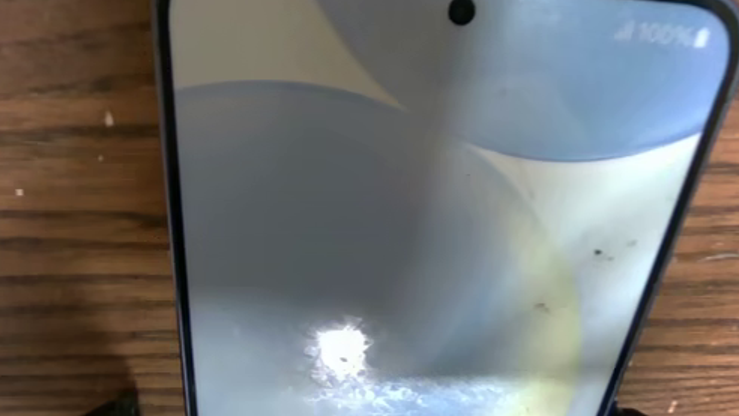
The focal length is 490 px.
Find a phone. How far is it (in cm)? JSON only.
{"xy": [439, 138], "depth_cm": 6.7}
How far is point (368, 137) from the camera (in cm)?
6.7
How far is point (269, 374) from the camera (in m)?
0.082
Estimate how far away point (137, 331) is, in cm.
8.8
